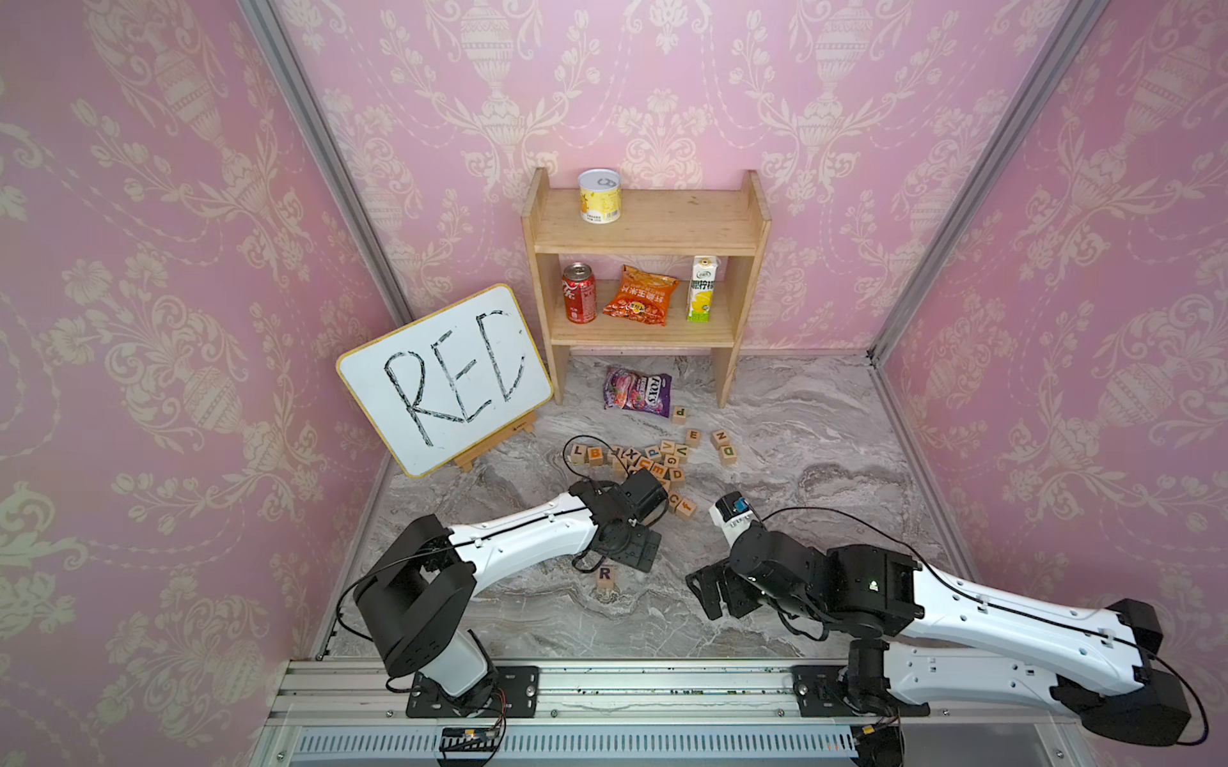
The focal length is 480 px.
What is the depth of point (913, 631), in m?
0.464
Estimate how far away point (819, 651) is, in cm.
79.3
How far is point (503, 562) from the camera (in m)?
0.488
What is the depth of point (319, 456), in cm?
85.9
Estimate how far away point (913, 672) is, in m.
0.603
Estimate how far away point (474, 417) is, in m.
0.983
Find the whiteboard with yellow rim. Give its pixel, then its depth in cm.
(440, 385), 91.4 cm
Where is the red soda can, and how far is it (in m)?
(579, 285), 0.909 m
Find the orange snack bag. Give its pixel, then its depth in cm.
(645, 296), 98.8 cm
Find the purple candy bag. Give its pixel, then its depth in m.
(623, 388), 1.110 m
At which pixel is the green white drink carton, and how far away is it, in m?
(701, 287), 0.924 m
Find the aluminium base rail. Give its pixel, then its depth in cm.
(749, 715), 74.6 cm
